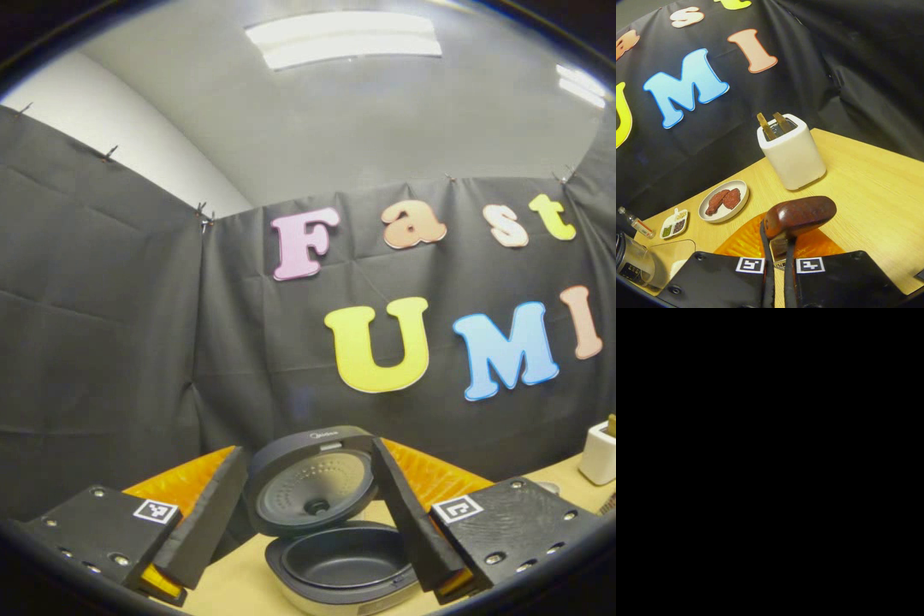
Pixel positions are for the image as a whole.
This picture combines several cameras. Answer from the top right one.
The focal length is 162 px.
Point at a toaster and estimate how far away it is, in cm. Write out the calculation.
Pixel: (791, 158)
Edges: (769, 160), (812, 138)
Apparent size = √((812 − 769)² + (160 − 138)²) = 48 px
Physical size ≈ 11.3 cm
Depth = focal length × physical size / apparent size = 162 × 11.3 / 48 = 38.1 cm
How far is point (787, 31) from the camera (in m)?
0.689
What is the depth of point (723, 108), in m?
0.700
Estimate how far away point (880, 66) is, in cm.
49.1
